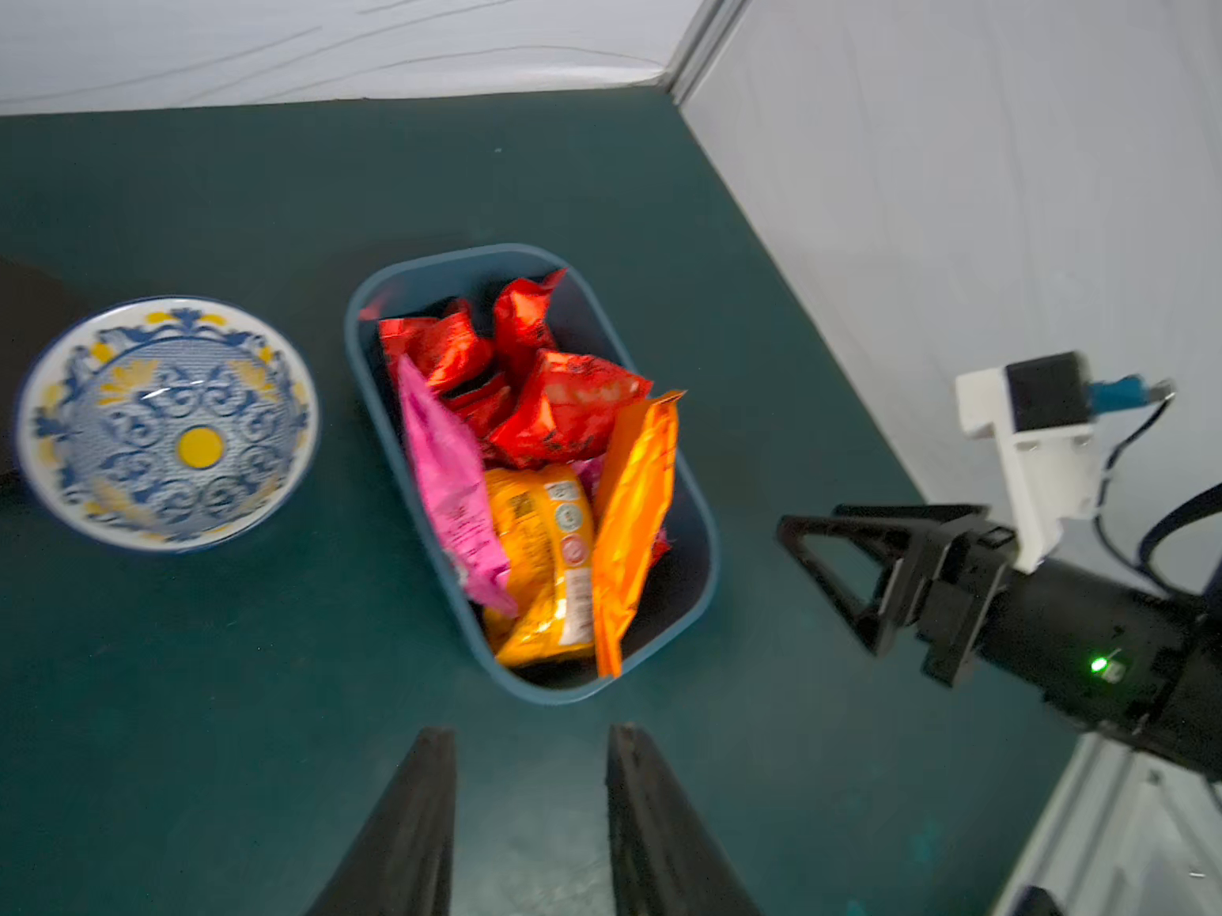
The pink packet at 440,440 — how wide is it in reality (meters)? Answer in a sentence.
The estimated width of the pink packet at 440,440 is 0.030 m.
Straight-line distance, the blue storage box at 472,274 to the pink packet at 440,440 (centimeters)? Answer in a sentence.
The blue storage box at 472,274 and the pink packet at 440,440 sit about 11.8 cm from each other.
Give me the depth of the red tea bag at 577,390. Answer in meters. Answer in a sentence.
The distance from the camera to the red tea bag at 577,390 is 0.299 m.
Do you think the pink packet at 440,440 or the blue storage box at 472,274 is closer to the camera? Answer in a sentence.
The nearer to the camera, of the pink packet at 440,440 and the blue storage box at 472,274, is the pink packet.
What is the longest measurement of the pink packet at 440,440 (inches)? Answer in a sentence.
The true length of the pink packet at 440,440, not its pixel size, is 4.4 in.
